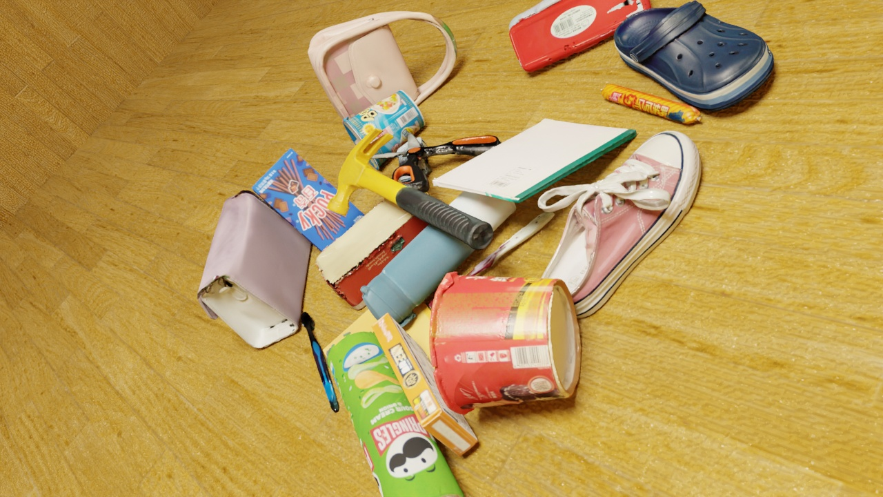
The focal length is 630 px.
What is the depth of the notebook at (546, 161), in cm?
77.0
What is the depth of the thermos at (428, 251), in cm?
77.3
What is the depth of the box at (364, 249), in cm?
85.7
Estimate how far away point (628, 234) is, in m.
0.61
